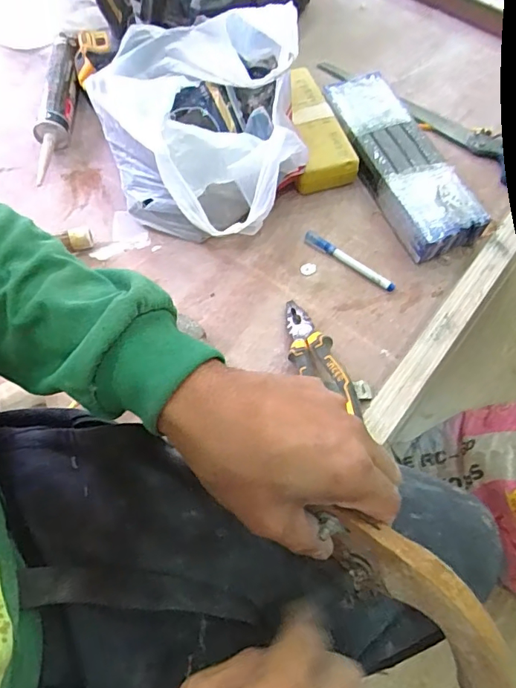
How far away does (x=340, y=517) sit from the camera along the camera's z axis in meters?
0.288

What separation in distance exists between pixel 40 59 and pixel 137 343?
80.7 centimetres

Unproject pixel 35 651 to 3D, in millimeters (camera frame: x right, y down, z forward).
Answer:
(-142, 196, 308)

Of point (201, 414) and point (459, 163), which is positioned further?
point (459, 163)

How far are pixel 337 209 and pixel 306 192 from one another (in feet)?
0.170

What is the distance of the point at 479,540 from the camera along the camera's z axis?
36.9cm

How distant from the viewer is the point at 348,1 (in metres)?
0.952

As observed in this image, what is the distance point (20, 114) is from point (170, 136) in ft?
1.137

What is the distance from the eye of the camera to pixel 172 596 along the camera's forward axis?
0.338 metres

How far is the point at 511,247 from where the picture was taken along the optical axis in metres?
0.636

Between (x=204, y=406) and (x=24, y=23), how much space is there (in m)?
0.893

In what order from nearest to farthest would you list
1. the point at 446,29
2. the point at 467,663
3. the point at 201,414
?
the point at 201,414
the point at 467,663
the point at 446,29

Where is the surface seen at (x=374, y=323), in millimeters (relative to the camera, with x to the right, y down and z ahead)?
(149, -26, 619)

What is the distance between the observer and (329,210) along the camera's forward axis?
70.3cm

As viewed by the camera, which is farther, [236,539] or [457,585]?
[236,539]

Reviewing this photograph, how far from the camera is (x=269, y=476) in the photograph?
0.251m

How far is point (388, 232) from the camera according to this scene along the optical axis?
685 millimetres

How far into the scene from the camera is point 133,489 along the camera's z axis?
0.358 m

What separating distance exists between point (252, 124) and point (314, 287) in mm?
231

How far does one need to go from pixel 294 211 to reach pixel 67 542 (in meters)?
0.521

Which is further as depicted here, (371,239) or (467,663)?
(371,239)

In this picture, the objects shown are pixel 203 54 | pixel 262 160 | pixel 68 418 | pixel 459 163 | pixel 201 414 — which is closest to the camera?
pixel 201 414

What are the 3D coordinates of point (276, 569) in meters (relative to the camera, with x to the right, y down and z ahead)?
(0.013, 0.163, 0.348)
